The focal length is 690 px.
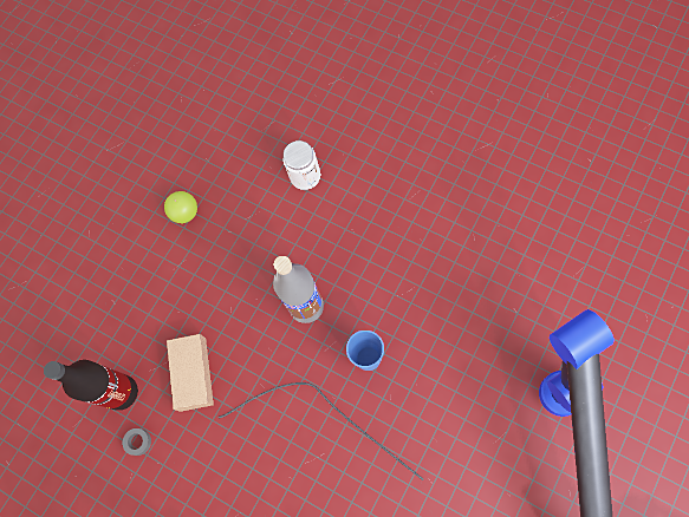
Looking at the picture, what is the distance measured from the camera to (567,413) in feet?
4.46

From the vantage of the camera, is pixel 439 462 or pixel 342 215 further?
pixel 342 215

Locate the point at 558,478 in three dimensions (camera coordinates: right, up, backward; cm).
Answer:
(41.9, -43.2, -135.5)

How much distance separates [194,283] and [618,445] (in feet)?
3.12

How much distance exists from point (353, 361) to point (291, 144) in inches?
19.40

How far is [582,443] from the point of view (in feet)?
3.65

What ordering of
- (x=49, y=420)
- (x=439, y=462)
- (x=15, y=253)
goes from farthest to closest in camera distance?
(x=15, y=253) > (x=49, y=420) > (x=439, y=462)

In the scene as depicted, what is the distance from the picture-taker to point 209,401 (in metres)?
1.44

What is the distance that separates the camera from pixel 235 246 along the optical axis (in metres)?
1.57

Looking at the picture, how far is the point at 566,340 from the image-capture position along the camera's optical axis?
1077 mm

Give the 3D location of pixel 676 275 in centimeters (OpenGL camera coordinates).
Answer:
(70.2, -3.6, -145.9)

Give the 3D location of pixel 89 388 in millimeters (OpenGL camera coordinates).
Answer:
(-473, -242, -1289)

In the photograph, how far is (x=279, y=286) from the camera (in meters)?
1.30

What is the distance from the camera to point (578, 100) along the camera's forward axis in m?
1.61

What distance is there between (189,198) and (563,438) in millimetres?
943

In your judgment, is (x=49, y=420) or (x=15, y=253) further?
(x=15, y=253)

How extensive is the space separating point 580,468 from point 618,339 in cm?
39.4

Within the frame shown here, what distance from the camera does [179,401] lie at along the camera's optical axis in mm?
1424

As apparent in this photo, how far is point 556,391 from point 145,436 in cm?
82.5

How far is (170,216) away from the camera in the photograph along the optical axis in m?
1.55

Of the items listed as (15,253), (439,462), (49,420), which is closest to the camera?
(439,462)

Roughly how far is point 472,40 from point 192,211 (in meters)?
0.79
